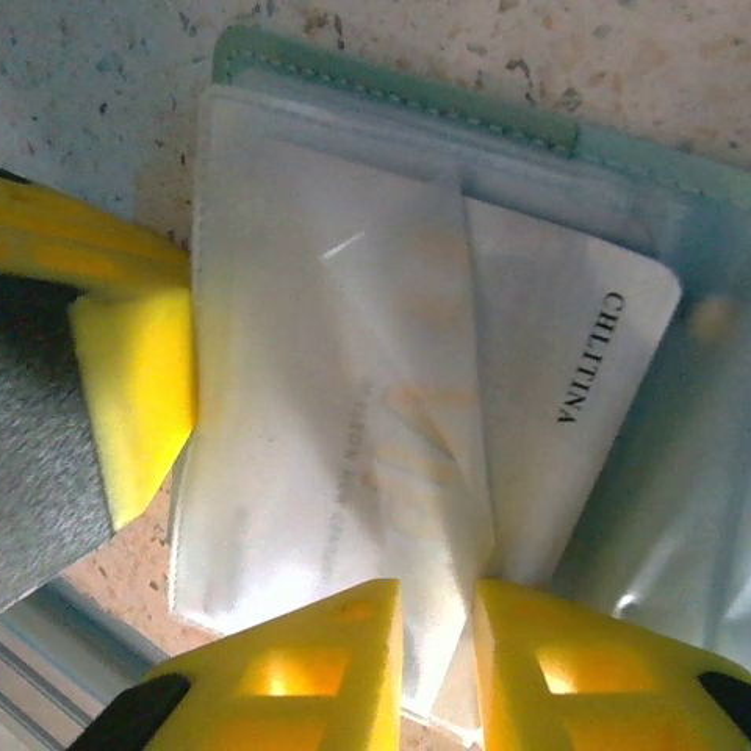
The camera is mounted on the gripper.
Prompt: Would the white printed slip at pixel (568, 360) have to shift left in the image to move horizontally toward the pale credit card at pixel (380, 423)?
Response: Yes.

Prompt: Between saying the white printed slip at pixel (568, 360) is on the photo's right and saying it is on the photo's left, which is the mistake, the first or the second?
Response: The second.

